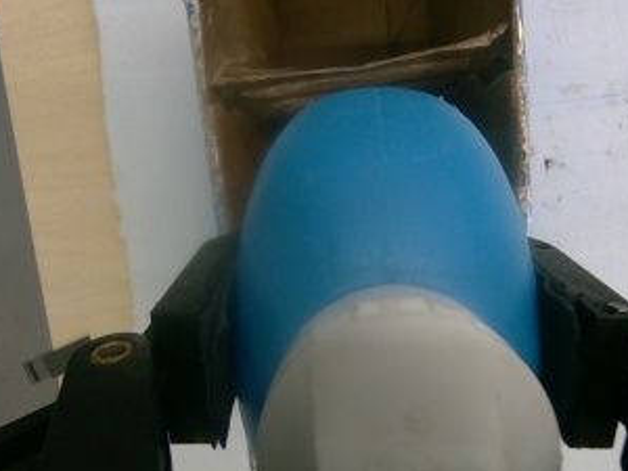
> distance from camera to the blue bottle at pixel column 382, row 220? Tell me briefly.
Close to 3.0 inches.
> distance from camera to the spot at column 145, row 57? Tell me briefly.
Close to 13.0 inches.
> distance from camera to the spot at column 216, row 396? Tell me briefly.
Close to 3.1 inches.
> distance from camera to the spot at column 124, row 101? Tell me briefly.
Close to 13.2 inches.
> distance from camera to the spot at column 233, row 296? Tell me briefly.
Close to 3.5 inches.
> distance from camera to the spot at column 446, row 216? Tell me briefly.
Close to 3.1 inches.
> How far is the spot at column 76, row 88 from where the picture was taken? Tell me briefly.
About 13.7 inches from the camera.
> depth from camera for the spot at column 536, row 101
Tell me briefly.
Close to 11.7 inches.
